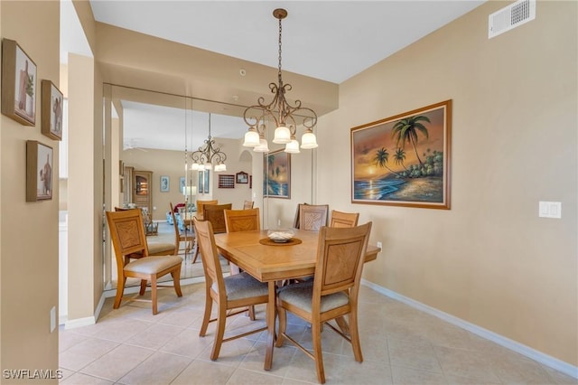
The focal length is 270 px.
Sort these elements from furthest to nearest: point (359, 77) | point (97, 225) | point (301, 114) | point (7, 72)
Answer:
point (301, 114)
point (359, 77)
point (97, 225)
point (7, 72)

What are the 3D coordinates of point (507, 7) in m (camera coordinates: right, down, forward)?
(1.78, -1.51, 2.17)

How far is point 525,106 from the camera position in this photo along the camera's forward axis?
6.80 ft

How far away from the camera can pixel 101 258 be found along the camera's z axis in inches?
113

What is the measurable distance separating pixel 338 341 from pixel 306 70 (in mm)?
3205

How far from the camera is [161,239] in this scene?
3607 mm

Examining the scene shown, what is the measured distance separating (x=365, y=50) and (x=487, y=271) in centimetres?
260

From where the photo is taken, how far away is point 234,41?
291 centimetres

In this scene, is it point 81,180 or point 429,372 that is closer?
point 429,372

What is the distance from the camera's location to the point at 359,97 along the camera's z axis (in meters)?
3.66

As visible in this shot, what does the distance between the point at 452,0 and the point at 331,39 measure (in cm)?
111

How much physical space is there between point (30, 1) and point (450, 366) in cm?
319

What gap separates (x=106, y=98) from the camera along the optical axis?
307cm

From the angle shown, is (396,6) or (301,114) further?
(301,114)

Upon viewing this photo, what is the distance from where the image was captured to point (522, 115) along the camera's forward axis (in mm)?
2086

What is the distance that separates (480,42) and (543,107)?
815 mm

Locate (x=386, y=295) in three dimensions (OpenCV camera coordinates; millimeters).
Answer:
(1196, 1251, 3244)

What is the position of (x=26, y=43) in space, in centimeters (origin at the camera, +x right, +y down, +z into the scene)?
(-111, -63, 113)

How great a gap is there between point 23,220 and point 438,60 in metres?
3.40

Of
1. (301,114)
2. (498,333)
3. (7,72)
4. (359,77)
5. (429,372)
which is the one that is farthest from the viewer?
(301,114)

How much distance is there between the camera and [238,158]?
4297mm

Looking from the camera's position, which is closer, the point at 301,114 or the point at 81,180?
the point at 81,180

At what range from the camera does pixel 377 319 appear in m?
2.63
